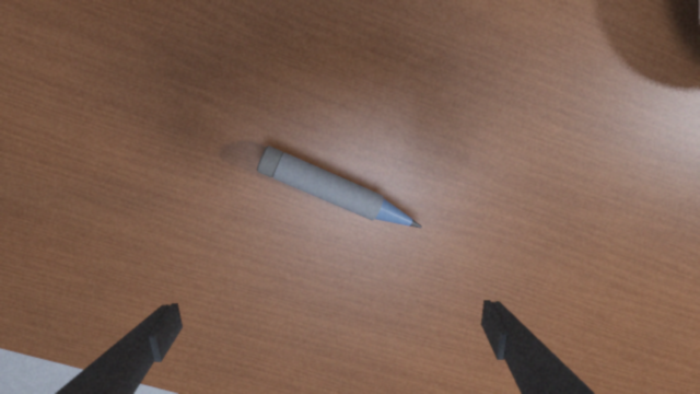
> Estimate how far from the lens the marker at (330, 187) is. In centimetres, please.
19.7
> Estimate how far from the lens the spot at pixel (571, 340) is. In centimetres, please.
24.9
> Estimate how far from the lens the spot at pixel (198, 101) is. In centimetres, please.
19.5
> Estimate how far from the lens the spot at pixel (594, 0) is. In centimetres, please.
17.8
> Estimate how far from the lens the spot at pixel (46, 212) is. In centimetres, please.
21.8
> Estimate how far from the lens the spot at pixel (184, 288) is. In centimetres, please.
23.6
